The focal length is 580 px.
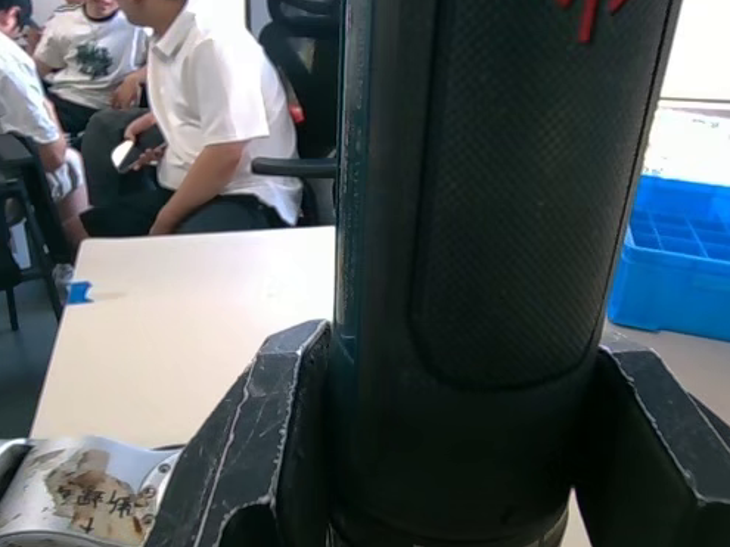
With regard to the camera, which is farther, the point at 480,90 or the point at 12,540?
the point at 12,540

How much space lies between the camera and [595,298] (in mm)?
66

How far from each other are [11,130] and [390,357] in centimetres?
166.0

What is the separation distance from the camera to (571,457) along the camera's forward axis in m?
0.077

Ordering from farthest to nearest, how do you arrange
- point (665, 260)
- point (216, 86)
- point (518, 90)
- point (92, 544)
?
point (216, 86)
point (665, 260)
point (92, 544)
point (518, 90)

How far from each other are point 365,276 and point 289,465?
0.070 feet

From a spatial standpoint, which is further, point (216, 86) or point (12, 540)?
point (216, 86)

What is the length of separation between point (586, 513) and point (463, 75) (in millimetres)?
61

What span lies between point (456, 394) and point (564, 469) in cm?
2.3

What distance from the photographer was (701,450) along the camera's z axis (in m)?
0.059

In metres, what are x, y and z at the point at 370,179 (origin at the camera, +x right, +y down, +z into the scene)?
(0.001, -0.010, 0.060)

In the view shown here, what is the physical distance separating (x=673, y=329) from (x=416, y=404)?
20.05 inches

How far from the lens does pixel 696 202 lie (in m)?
0.686

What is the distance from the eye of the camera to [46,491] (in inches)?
8.94

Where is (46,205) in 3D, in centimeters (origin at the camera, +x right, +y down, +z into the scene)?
(-76.3, -16.3, 145.1)

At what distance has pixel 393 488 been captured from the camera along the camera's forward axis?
0.074m

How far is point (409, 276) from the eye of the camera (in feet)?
0.202

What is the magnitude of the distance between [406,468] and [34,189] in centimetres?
157.1

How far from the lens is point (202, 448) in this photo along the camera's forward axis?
0.064 m

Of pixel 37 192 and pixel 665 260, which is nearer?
pixel 665 260

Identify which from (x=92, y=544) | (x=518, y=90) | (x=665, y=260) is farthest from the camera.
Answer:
(x=665, y=260)

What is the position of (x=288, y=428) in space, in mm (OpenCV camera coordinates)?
(-8, 17, 64)

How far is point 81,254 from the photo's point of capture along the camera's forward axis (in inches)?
24.26
